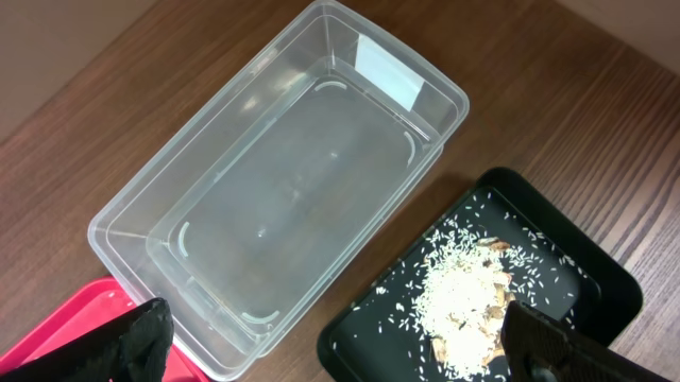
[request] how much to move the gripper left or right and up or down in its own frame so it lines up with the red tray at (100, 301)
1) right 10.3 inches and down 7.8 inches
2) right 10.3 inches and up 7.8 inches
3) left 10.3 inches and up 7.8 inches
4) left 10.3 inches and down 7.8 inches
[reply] 4
